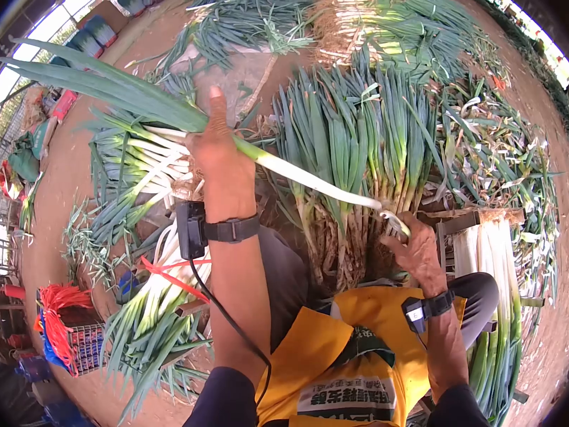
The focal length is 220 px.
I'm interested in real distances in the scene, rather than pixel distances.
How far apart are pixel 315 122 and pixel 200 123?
58.0 centimetres

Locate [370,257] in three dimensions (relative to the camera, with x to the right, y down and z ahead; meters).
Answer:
(0.302, 0.156, 0.720)

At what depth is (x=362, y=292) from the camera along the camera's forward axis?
50.5cm

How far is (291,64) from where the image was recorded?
3.337 feet

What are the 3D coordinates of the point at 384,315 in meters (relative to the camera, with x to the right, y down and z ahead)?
(0.255, 0.257, 0.469)

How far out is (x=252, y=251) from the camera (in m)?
0.25

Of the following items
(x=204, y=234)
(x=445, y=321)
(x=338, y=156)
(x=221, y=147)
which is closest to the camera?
(x=221, y=147)

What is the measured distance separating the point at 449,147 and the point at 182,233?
1.09 metres

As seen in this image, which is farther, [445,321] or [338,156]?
[338,156]

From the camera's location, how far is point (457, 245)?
517 millimetres

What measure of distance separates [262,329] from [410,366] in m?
0.32

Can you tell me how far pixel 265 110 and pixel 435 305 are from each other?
96.1 centimetres

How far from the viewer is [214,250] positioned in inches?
9.43

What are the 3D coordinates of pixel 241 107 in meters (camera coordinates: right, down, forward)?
(-0.199, -0.500, 0.938)

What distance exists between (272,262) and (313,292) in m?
0.44

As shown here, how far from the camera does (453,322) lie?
10.09 inches

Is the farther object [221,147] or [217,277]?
[217,277]

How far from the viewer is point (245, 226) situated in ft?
0.77

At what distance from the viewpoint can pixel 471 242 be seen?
1.492ft

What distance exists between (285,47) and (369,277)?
129.1 centimetres

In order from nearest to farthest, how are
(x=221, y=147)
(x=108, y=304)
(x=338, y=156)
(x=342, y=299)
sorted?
(x=221, y=147)
(x=342, y=299)
(x=338, y=156)
(x=108, y=304)

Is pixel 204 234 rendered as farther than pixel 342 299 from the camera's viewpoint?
No

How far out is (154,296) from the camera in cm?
50.6
